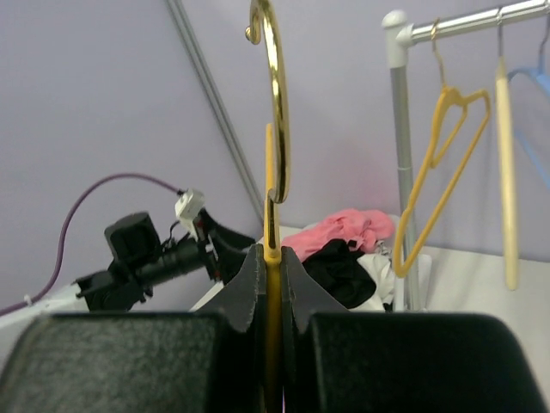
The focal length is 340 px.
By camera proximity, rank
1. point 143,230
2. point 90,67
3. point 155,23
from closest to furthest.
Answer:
point 143,230 → point 90,67 → point 155,23

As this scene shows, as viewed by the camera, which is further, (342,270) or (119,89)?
(119,89)

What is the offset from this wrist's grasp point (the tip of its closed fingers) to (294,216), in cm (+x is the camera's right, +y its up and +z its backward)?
(5.5, -0.1, -97.6)

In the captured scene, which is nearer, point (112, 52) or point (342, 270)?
point (342, 270)

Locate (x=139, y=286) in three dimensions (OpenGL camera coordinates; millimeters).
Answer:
(-212, -116, -511)

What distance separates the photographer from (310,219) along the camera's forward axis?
1.085 metres

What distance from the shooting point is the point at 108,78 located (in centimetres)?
78.9

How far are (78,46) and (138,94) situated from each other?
158 mm

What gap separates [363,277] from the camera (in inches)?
25.62

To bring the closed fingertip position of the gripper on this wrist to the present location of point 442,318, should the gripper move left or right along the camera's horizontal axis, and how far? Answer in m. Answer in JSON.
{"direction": "right", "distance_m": 0.018}

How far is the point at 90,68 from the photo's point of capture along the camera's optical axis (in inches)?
29.86

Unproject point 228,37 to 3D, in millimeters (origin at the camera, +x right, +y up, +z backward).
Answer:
(-129, 443, -859)

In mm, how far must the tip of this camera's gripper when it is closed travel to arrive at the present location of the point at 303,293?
59

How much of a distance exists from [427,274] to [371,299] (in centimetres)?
20.6

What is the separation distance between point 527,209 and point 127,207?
0.900 meters

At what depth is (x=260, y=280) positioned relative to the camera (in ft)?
0.345

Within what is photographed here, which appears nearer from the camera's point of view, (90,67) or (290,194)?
(90,67)

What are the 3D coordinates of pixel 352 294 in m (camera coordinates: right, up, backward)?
(0.139, -0.158, -0.629)

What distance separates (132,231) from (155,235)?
34mm

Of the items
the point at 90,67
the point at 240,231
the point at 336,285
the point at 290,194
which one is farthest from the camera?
the point at 240,231

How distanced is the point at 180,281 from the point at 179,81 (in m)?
0.571

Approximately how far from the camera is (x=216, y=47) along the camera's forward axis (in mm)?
902

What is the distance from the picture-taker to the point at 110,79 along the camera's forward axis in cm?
79.2

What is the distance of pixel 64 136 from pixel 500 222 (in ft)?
3.167

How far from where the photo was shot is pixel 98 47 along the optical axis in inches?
30.15

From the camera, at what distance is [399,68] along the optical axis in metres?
0.423

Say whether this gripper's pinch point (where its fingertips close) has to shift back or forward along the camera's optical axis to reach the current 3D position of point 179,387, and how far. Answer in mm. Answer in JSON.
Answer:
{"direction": "back", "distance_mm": 116}
